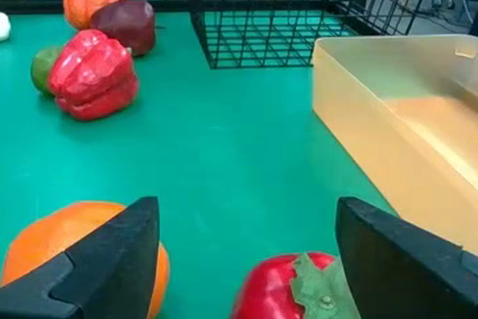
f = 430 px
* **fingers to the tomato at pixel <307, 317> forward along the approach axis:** 3.1cm
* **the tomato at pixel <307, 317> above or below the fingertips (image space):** below
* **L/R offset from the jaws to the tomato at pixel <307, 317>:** 2.2cm right
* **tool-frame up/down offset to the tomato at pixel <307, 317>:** 5.9cm down
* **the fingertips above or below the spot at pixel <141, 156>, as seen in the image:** below
